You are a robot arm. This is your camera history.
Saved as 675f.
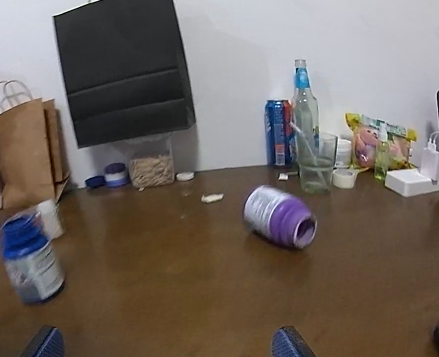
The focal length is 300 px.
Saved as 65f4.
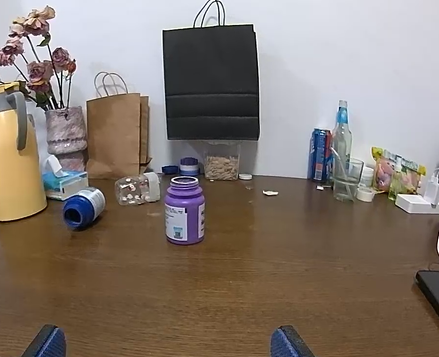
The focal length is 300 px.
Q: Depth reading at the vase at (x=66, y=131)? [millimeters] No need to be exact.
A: 825
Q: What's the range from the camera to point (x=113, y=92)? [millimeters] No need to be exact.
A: 900
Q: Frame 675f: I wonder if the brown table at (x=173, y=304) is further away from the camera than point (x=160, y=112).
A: No
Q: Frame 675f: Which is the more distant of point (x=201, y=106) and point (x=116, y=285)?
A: point (x=201, y=106)
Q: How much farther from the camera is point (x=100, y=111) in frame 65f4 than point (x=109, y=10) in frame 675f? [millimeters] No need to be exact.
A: 351
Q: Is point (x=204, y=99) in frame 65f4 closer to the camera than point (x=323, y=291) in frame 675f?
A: No
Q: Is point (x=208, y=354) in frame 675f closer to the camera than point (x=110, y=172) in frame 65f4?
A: Yes
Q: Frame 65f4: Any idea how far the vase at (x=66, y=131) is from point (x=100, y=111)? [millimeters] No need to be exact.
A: 121
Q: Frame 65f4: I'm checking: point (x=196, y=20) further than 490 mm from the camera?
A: Yes
